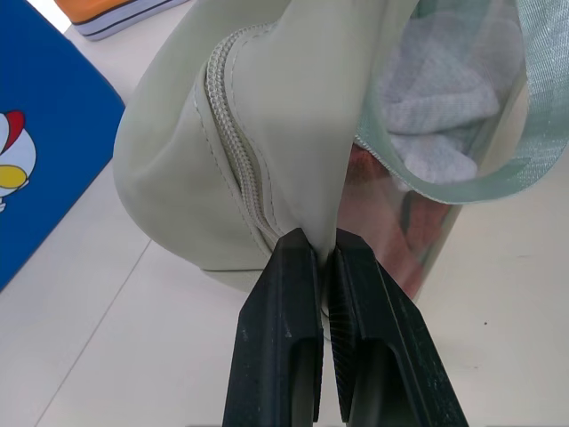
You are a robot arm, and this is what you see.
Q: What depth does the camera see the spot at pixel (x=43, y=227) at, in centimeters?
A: 33.3
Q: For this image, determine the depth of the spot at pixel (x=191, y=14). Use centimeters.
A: 12.9
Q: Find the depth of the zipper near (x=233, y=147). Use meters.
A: 0.091
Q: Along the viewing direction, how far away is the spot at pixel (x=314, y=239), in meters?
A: 0.082
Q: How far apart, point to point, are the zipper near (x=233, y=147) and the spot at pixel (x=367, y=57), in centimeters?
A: 3.9
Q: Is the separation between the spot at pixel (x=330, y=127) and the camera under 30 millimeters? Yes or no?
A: No.
